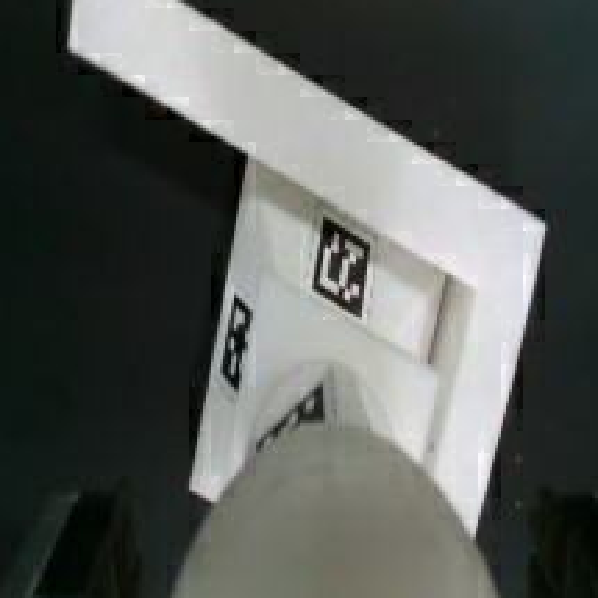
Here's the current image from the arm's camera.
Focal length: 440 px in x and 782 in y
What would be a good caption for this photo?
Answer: A robot's wrist camera looks down at white parts with black-and-white square tags on a dark surface.
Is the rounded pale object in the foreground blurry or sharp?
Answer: Somewhat blurry
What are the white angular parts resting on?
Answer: They are resting on a dark, nearly black surface.
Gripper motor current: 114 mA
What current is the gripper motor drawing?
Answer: The gripper motor is drawing 114 mA.
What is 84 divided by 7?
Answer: 12
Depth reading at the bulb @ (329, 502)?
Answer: 6.1 cm
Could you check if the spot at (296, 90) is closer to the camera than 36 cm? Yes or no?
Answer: yes
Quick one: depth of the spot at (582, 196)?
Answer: 18.3 cm
